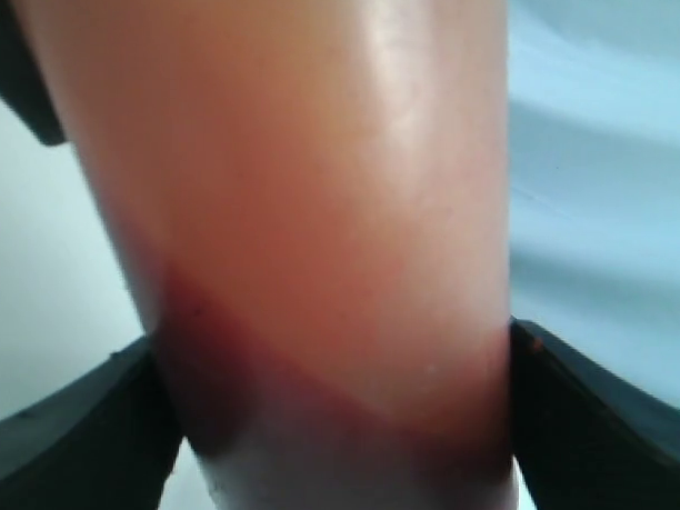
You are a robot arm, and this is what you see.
Measured in 3D, the distance from pixel 269,241 to pixel 533,112 is 91 cm.
Straight-line distance, pixel 632,203 to pixel 521,87: 26 cm.
In camera coordinates, pixel 521,87 has a depth of 91 cm.
Of pixel 632,203 and pixel 269,241, the one nearer the lens is pixel 269,241.
Pixel 71,225 and pixel 533,112 differ in depth, and the closer of them is pixel 71,225.
Along the camera's viewing axis, pixel 532,190 is 90 cm out.
The depth of pixel 557,299 is 90 cm.
